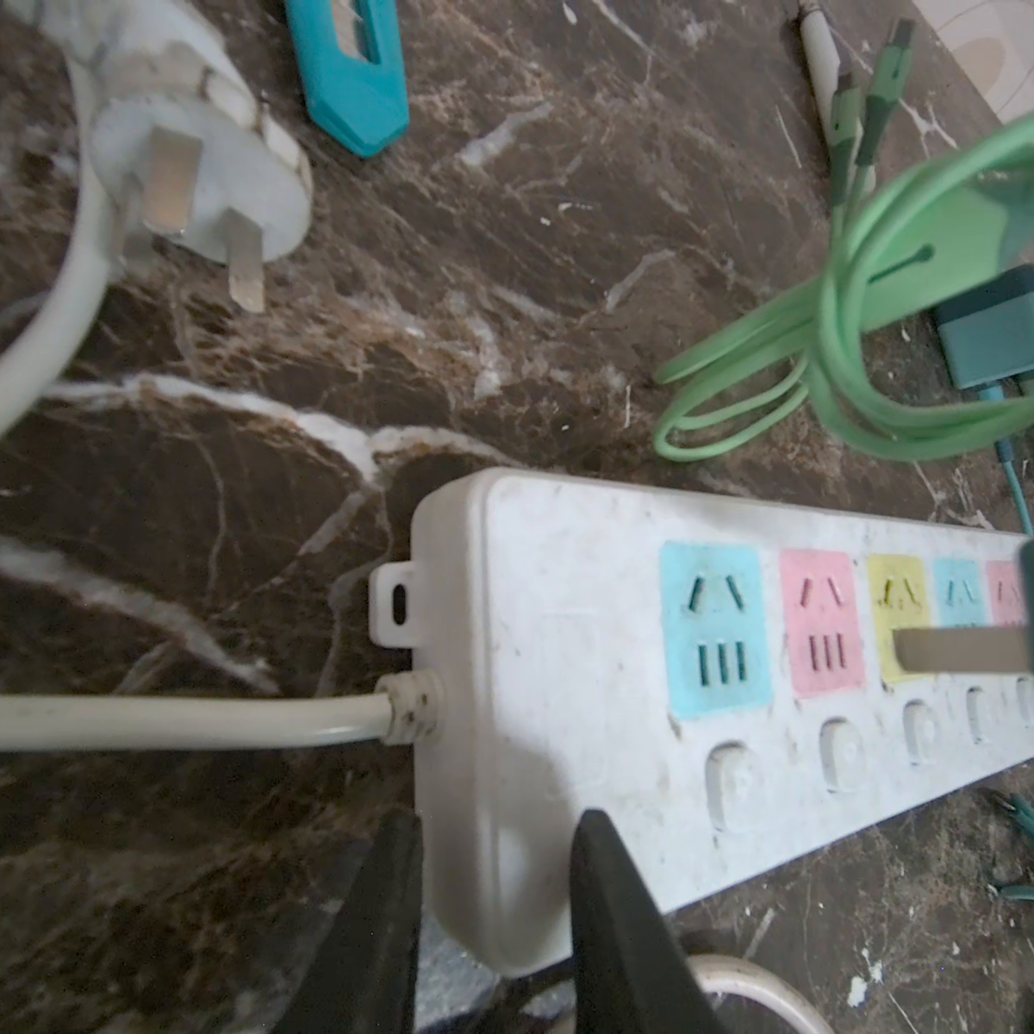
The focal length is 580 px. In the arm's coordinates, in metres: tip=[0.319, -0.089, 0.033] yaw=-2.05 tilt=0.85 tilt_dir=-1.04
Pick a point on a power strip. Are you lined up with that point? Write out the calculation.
Power strip: pixel (653, 640)
Going straight down, the gripper lands at: (488, 852)
Error right in the picture ≈ 0.035 m
Error up in the picture ≈ 0.032 m
Picture right, in the arm's axes = (cos(yaw), sin(yaw)) = (cos(-2.05), sin(-2.05)) = (-0.461, -0.887)
Picture up, in the arm's axes = (-sin(yaw), cos(yaw)) = (0.887, -0.461)
Move = error right × picture right + error up × picture up = 0.035 × (-0.461, -0.887) + 0.032 × (0.887, -0.461) = (0.012, -0.046) m
Goal = tip + move = (0.319, -0.089) + (0.012, -0.046) = (0.331, -0.135) m
Distance to move = √(0.012² + (-0.046)²) = 0.048 m
Lined up (within 0.02 m)? 0.048 ≥ 0.02, so no
